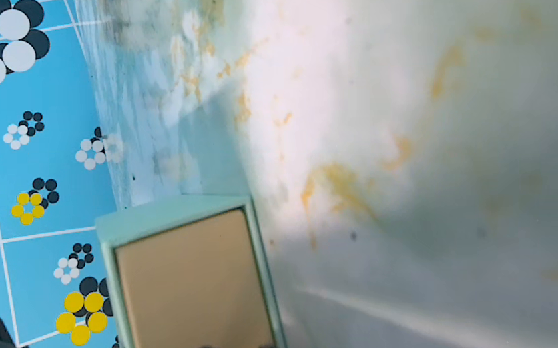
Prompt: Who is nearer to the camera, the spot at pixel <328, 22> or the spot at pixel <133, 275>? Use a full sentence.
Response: In the comparison between the spot at pixel <328, 22> and the spot at pixel <133, 275>, the closer to the camera is the spot at pixel <328, 22>.

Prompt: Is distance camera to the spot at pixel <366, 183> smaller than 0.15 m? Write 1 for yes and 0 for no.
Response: 1

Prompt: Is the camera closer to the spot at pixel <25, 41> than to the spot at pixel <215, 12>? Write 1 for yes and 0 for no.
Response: 0

